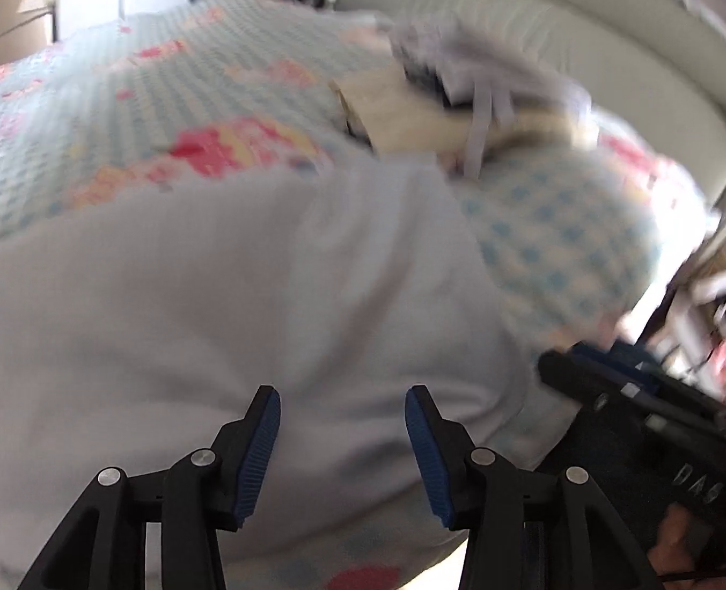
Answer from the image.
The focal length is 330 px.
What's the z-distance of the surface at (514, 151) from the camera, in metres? 0.284 m.
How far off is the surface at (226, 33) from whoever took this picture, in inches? 22.8 in.
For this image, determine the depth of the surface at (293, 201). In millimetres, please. 164 mm.
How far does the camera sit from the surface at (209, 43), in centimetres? 53.4 cm.
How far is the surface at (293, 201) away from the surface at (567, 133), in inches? 12.4 in.
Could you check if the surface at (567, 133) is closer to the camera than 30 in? Yep.
